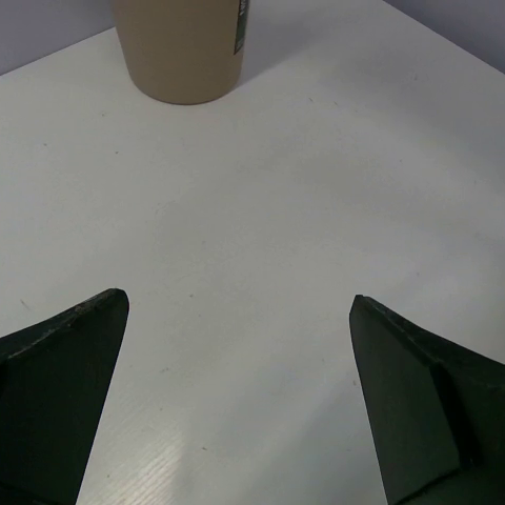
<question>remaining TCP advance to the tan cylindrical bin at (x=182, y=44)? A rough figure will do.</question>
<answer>The tan cylindrical bin at (x=182, y=44): 0.40 m.</answer>
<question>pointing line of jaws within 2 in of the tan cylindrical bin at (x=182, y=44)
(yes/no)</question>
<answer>No</answer>
